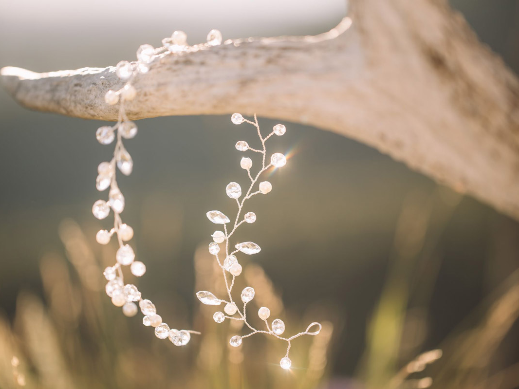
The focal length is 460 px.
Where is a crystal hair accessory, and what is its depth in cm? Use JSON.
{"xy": [247, 246], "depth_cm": 24.0}
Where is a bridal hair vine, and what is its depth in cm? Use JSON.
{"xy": [118, 198], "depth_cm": 21.0}
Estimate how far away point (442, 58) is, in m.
0.190
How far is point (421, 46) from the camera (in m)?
0.189
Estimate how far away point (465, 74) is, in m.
0.193
